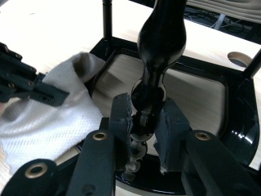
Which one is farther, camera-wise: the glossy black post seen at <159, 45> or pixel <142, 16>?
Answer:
pixel <142, 16>
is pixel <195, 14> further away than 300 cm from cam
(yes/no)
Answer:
no
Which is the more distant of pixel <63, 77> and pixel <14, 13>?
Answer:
pixel <14, 13>
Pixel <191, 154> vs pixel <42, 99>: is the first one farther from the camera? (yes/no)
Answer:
no
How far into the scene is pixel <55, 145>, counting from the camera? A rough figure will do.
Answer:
about 19 cm
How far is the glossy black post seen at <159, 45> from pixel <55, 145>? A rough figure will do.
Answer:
about 17 cm
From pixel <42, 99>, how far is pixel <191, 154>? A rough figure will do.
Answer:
about 17 cm
